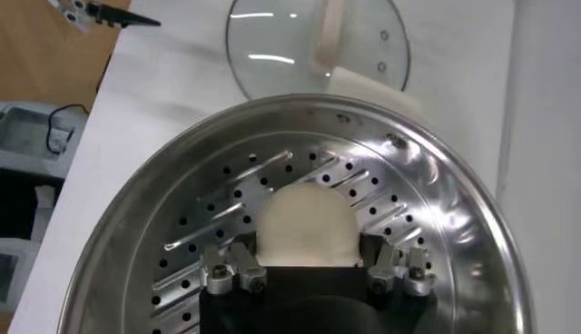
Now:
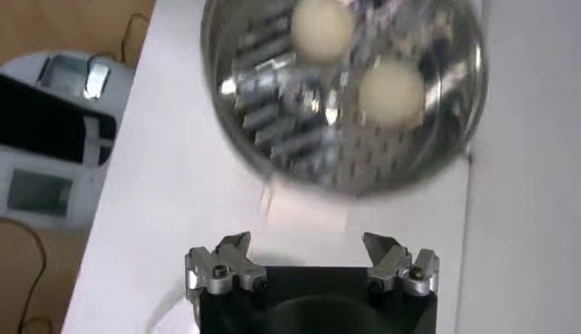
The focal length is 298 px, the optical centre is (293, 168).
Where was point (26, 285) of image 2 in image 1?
out of view
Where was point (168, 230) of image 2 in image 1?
out of view
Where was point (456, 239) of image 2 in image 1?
out of view
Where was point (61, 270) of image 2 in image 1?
out of view
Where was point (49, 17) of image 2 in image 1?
[19, 54]
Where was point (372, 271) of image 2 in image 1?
on the gripper
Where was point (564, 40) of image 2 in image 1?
out of view
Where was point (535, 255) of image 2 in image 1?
out of view
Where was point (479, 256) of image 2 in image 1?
out of view
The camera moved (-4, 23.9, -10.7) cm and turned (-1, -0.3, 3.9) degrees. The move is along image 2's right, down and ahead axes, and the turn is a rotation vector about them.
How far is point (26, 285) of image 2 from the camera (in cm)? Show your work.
Same point in image 1: out of view, so can't triangulate
Estimated depth ≈ 100.5 cm
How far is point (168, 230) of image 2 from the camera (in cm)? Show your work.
Same point in image 1: out of view, so can't triangulate
Estimated depth ≈ 44.7 cm
